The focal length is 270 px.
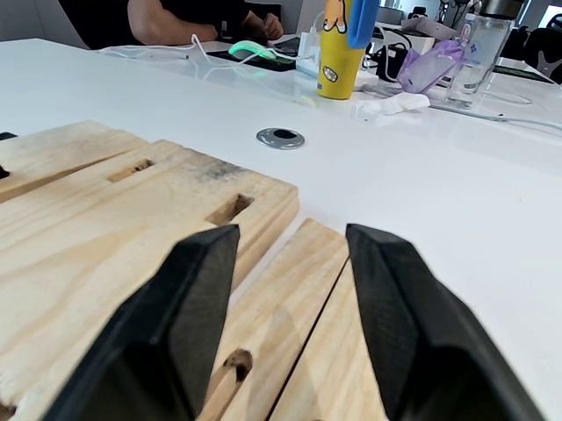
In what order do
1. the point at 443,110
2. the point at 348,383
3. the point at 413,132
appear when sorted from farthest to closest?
the point at 443,110 > the point at 413,132 > the point at 348,383

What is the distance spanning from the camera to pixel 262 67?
2.173 feet

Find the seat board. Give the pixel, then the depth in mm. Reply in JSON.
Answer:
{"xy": [80, 228], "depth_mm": 142}

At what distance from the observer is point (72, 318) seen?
10.5 centimetres

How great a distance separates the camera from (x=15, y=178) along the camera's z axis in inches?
6.61

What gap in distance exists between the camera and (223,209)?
0.174 meters

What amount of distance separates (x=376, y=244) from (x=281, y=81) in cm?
59.7

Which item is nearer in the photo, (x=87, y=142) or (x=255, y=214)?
(x=255, y=214)

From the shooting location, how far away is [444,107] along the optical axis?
524mm

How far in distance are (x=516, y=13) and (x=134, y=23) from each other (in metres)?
0.881

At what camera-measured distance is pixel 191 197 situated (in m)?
0.175

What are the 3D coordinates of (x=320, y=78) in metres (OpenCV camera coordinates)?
(0.066, -0.274, 0.505)

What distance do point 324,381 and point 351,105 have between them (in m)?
0.488

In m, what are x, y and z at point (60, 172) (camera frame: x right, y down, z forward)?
(-0.153, -0.035, 0.181)

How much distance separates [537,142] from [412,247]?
1.750 ft

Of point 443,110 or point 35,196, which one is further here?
point 443,110

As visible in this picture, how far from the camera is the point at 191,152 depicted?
223 mm

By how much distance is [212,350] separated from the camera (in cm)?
7.9
